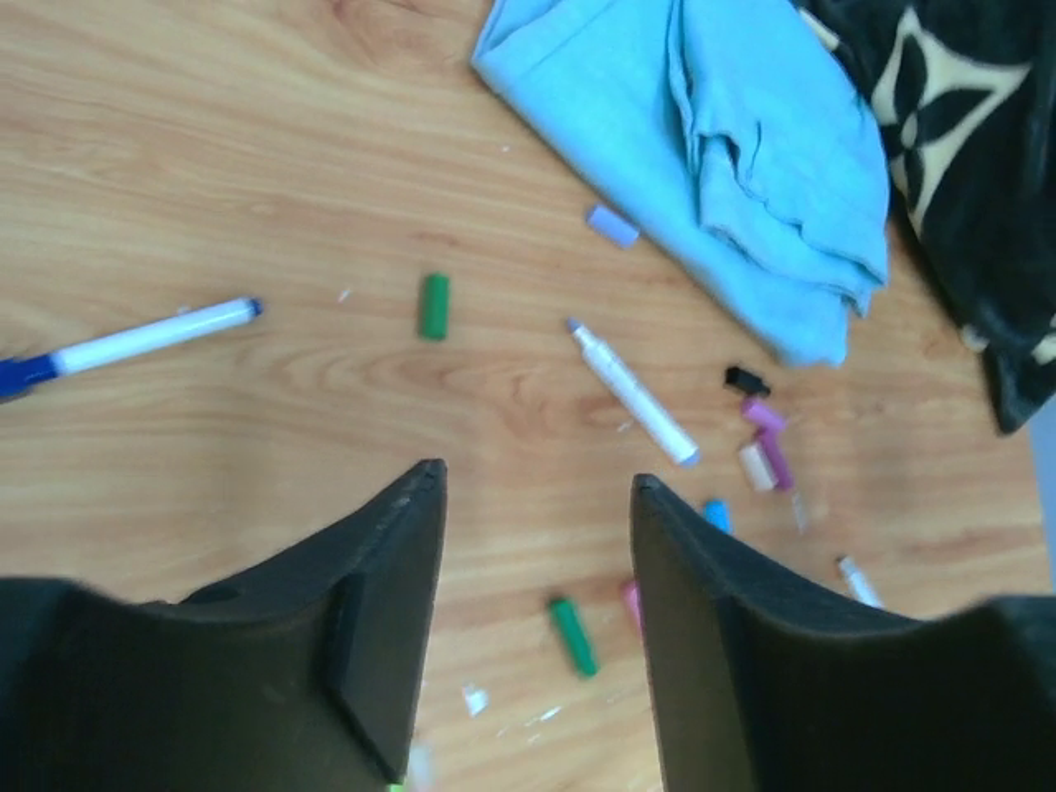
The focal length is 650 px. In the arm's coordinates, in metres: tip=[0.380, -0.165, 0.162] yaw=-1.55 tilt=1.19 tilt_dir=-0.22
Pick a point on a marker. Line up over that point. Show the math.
Marker: at (599, 355)
Going straight down, the gripper lands at: (354, 515)
Offset right in the image ≈ 0.121 m
Offset up in the image ≈ 0.092 m
Image right, in the arm's axes = (cos(yaw), sin(yaw)) = (cos(-1.55), sin(-1.55)) = (0.021, -1.000)
Image up, in the arm's axes = (-sin(yaw), cos(yaw)) = (1.000, 0.021)
Move = offset right × image right + offset up × image up = 0.121 × (0.021, -1.000) + 0.092 × (1.000, 0.021) = (0.095, -0.119) m
Target = tip + move = (0.380, -0.165) + (0.095, -0.119) = (0.475, -0.284) m
Length of the move = √(0.095² + (-0.119)²) = 0.152 m
Already lined up (within 0.02 m)? 0.152 ≥ 0.02, so no
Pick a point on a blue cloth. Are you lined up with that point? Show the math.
Blue cloth: at (705, 114)
Going straight down, the gripper lands at: (354, 515)
Offset right in the image ≈ 0.161 m
Offset up in the image ≈ 0.230 m
Image right, in the arm's axes = (cos(yaw), sin(yaw)) = (cos(-1.55), sin(-1.55)) = (0.021, -1.000)
Image up, in the arm's axes = (-sin(yaw), cos(yaw)) = (1.000, 0.021)
Move = offset right × image right + offset up × image up = 0.161 × (0.021, -1.000) + 0.230 × (1.000, 0.021) = (0.233, -0.156) m
Target = tip + move = (0.380, -0.165) + (0.233, -0.156) = (0.613, -0.321) m
Length of the move = √(0.233² + (-0.156)²) = 0.280 m
Lined up (within 0.02 m)? 0.280 ≥ 0.02, so no
